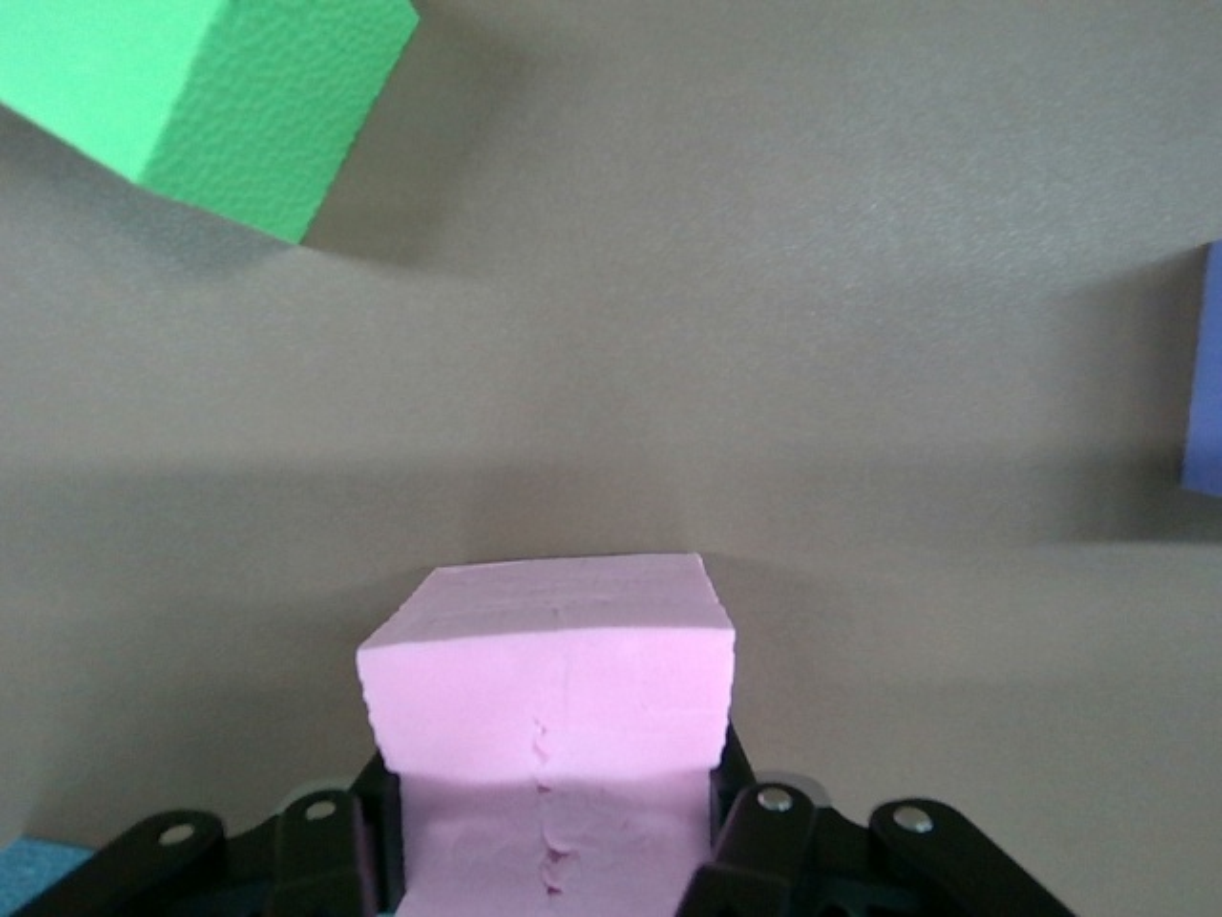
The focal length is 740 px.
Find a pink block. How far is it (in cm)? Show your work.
Location: (548, 696)
Edges: (375, 735), (724, 735)
Size in the image = 724 - 375 = 349 px
Actual size ~ 5.7 cm
Distance = focal length * actual size / size in the image = 740 * 5.7 / 349 = 12.1 cm
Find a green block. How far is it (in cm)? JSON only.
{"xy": [222, 104], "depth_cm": 12.5}
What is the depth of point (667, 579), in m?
0.152
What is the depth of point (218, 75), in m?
0.121
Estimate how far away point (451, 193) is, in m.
0.174
